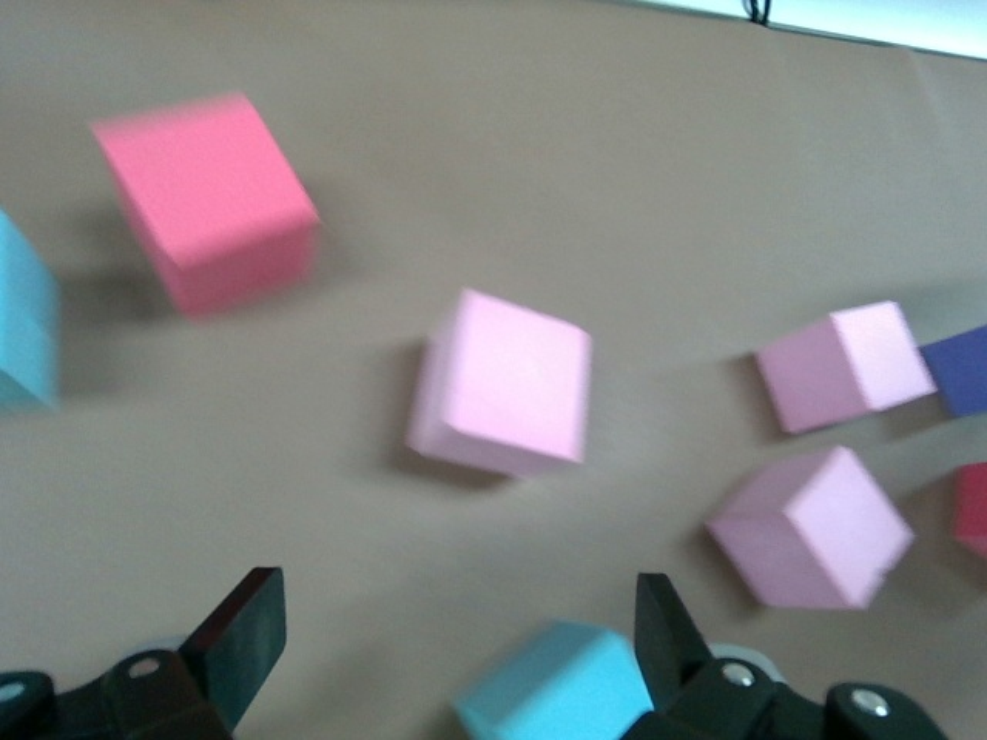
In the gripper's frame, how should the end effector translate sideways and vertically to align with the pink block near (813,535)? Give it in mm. Right 167 millimetres / down 28 millimetres.
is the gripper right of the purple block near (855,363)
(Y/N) N.
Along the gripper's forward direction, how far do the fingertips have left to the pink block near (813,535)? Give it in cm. 12.9 centimetres.
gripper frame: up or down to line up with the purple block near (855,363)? Up.
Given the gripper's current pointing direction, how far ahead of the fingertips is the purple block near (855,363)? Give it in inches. 7.1 inches.
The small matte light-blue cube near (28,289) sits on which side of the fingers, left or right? Left.
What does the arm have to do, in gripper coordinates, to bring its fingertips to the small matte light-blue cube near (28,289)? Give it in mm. Left 172 millimetres / up 90 millimetres / forward 74 millimetres.
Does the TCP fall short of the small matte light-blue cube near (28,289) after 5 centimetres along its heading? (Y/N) Y.
